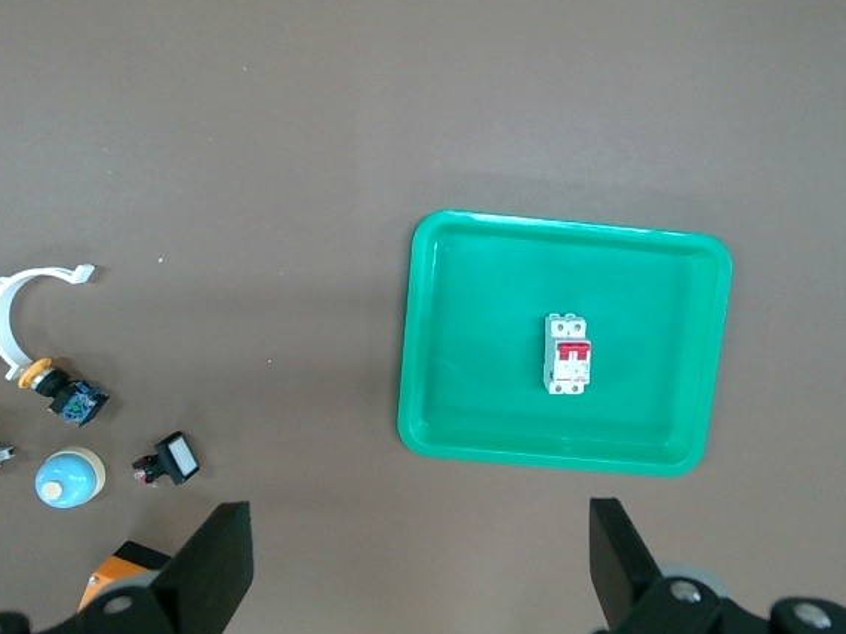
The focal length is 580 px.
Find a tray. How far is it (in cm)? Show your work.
Pixel: (470, 418)
Edge pixels: (403, 329), (717, 359)
Size in pixels = √((717 - 403)² + (359 - 329)²) = 315 px
Physical size ≈ 33.5 cm
Depth = focal length · physical size / size in pixels = 580 · 33.5 / 315 = 61.7 cm
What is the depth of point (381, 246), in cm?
61.2
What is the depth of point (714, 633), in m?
0.095
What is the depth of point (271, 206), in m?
0.607
